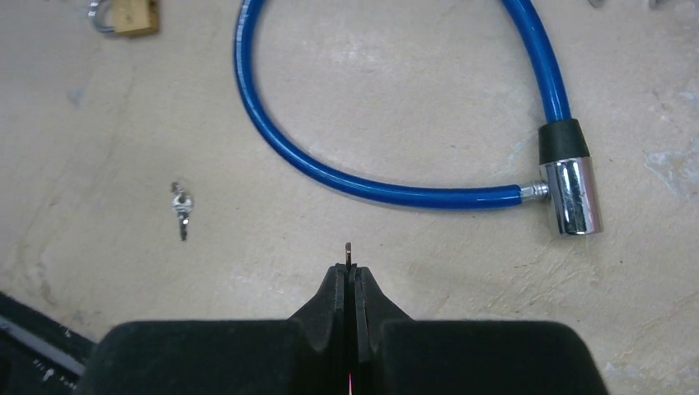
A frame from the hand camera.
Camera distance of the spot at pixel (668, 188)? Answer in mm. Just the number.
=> 189
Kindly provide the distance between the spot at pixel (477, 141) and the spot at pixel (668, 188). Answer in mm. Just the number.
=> 102
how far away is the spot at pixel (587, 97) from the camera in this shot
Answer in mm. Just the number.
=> 199
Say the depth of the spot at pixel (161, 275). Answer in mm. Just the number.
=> 265
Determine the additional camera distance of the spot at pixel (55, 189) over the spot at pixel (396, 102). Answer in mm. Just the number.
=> 66
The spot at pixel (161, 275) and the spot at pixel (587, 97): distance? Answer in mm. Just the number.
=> 305
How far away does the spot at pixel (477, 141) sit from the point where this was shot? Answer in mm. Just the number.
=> 213
